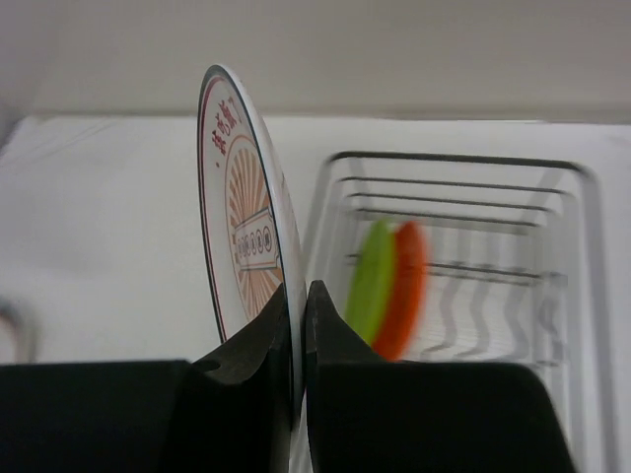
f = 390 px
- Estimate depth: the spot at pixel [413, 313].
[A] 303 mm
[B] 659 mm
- A
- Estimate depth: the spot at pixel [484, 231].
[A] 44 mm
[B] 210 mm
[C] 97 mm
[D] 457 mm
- D
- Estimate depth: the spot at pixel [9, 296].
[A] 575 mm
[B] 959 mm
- A
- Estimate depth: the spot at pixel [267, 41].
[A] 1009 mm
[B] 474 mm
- B
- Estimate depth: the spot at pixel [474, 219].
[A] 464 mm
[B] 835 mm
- A
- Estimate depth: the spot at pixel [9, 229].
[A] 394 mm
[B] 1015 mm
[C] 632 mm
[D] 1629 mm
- C
